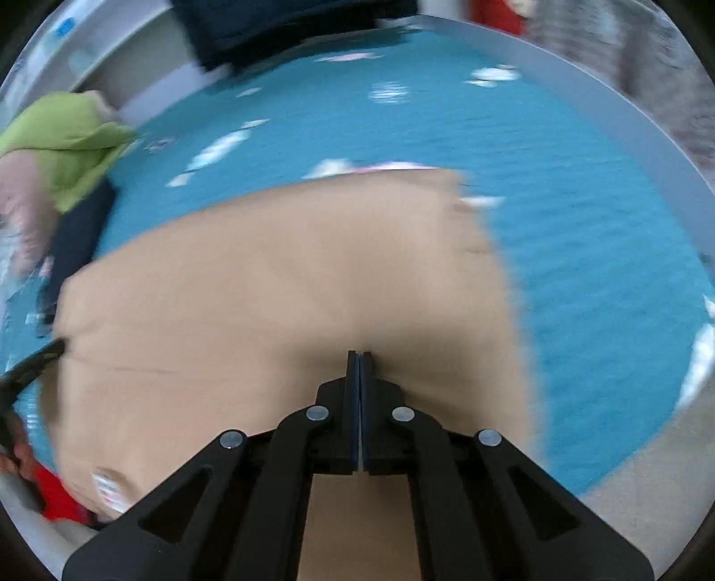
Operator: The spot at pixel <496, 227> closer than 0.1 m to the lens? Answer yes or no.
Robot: no
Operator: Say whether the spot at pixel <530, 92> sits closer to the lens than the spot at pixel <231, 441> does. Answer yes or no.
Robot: no
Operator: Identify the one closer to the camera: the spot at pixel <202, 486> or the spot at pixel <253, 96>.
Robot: spot at pixel <202, 486>
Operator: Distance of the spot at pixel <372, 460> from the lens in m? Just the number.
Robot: 0.064
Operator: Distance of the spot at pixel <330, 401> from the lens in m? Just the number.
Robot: 0.087
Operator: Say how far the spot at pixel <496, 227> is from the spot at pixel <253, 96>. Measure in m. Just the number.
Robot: 0.550
